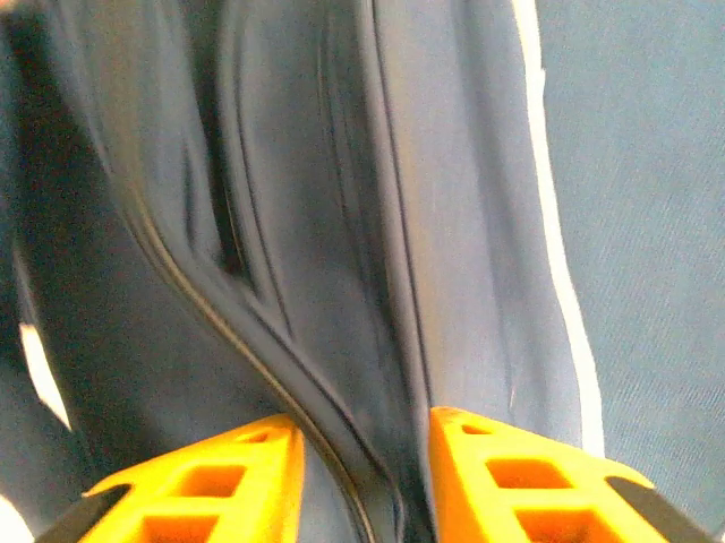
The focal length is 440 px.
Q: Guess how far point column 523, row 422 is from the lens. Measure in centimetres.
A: 13.2 centimetres
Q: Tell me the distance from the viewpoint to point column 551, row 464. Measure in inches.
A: 2.7 inches
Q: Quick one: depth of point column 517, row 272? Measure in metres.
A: 0.125 metres
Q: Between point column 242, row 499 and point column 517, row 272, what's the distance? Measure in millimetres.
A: 94 millimetres
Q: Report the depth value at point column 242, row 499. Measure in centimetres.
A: 6.0 centimetres
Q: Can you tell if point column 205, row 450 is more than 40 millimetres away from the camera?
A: yes
